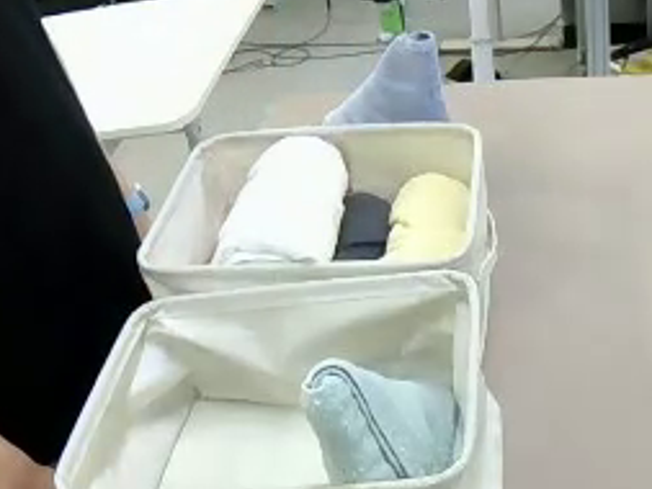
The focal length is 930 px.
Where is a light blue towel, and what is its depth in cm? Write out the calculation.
Position in the image: (387, 428)
Opposite edges: (380, 374), (380, 479)
Span in the image = 479 - 374 = 105 px
True span: about 6.4 cm
Depth = focal length * true span / span in the image = 930 * 6.4 / 105 = 56.7 cm
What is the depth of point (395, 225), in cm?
83.7
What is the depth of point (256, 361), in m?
0.74
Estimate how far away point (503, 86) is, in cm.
121.5
